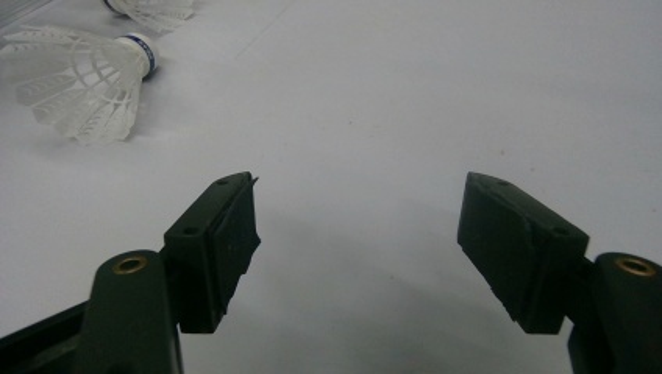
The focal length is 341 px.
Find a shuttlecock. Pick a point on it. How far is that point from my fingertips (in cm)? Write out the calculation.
Where the fingertips would meet: pixel (357, 206), depth ≈ 11.2 cm
Shuttlecock: pixel (86, 76), depth ≈ 19.8 cm
Forward = object depth − fingertip depth = 19.8 − 11.2 = 8.6 cm
Right of the fingertips ≈ -15.2 cm
Down from the fingertips ≈ -7.1 cm
Distance = √(forward² + right² + down²) = √(8.6² + (-15.2)² + (-7.1)²) = 18.9 cm
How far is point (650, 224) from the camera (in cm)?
12.7
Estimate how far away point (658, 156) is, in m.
0.145
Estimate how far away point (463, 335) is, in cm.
10.9
